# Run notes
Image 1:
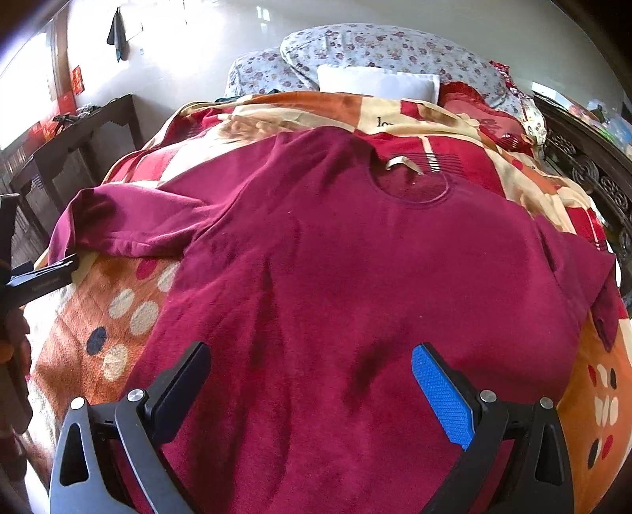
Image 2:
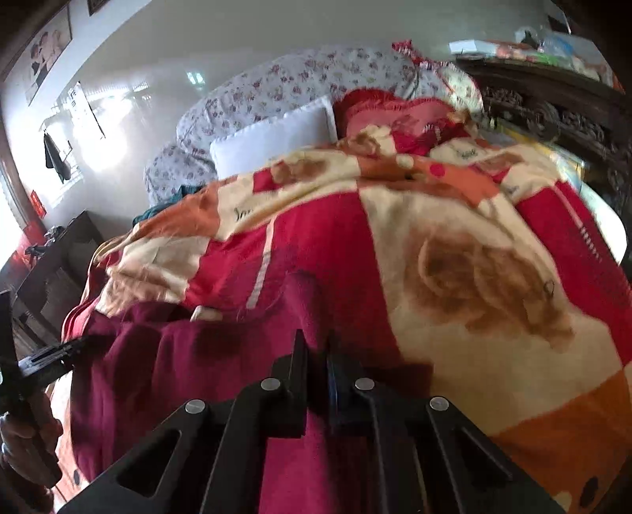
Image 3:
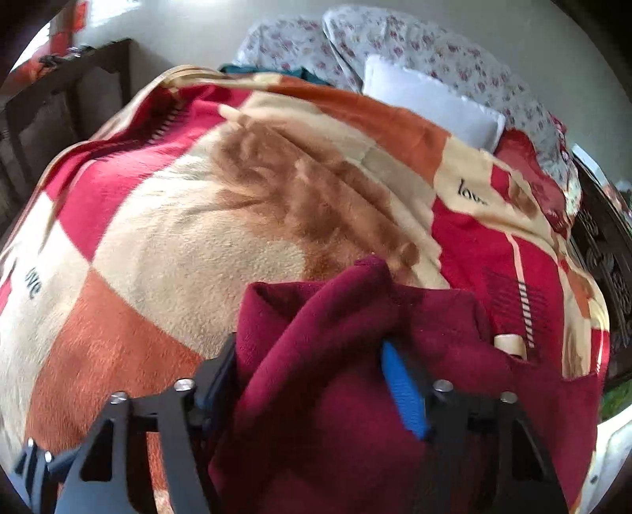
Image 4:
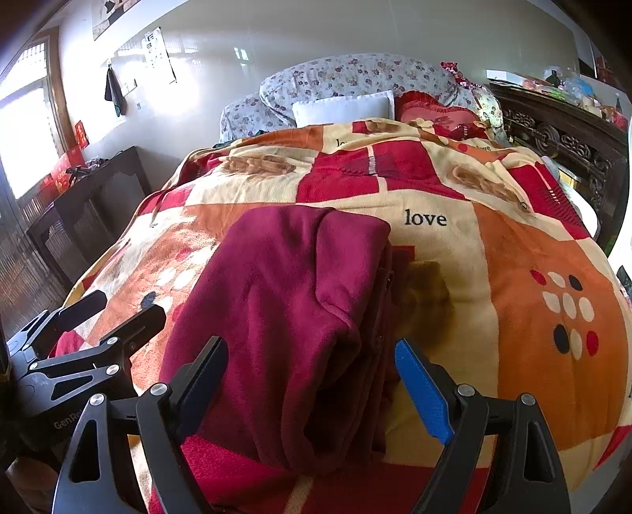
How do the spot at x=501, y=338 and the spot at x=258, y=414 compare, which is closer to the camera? spot at x=258, y=414
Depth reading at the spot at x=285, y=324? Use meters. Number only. 0.172
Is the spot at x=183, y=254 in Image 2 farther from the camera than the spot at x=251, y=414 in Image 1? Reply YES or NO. YES.
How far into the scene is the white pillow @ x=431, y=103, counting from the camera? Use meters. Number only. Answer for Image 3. 0.419
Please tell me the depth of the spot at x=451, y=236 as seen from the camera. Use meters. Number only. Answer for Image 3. 0.226
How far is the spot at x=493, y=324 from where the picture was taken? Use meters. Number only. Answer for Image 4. 0.185
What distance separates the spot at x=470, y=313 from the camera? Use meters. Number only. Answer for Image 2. 0.178
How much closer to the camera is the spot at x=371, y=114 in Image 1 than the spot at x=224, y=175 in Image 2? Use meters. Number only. 0.267
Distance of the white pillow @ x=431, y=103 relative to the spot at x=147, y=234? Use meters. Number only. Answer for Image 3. 0.613
